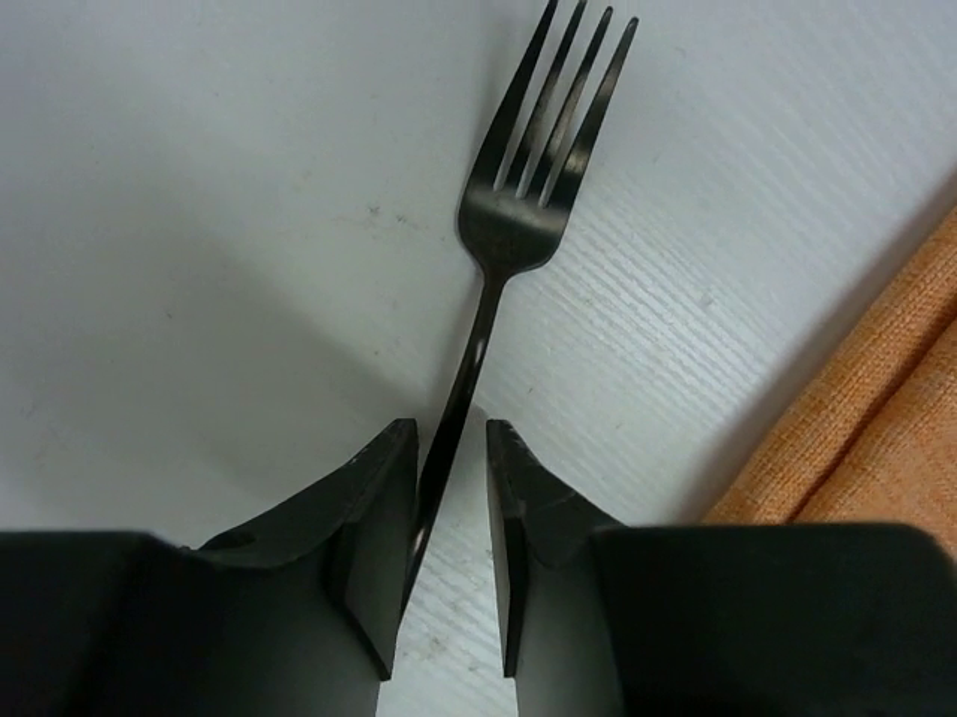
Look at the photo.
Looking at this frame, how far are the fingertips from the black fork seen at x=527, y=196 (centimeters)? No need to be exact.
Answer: About 6cm
